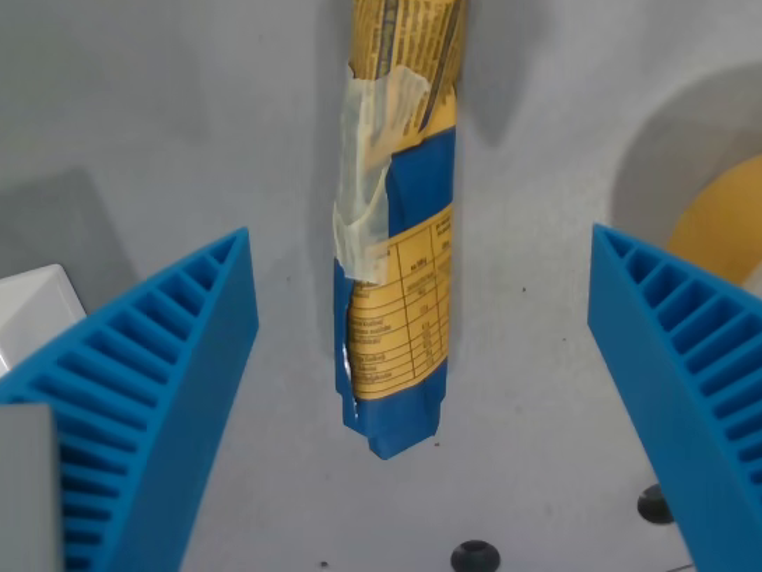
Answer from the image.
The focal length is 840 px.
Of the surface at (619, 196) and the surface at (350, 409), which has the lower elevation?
The surface at (619, 196)
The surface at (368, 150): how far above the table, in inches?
1.4 inches
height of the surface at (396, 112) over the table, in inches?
1.2 inches
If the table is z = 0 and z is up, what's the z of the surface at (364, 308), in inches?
1.4 inches
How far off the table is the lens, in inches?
9.6 inches
